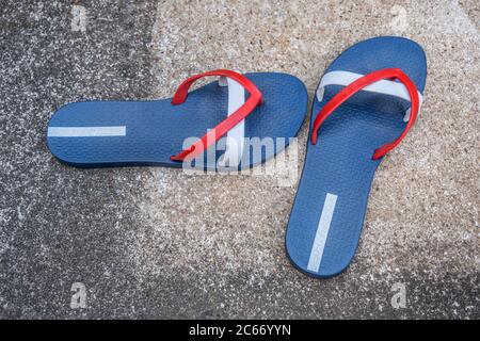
1. I'm about to grab the flip flop at (186,126). How wide is it? Roughly is fine. Tell me briefly.
3 inches wide.
2. I need to know which is larger in reality, the flip flop at (186,126) or the white stripe on sole at (322,232). Tell me briefly.
The flip flop.
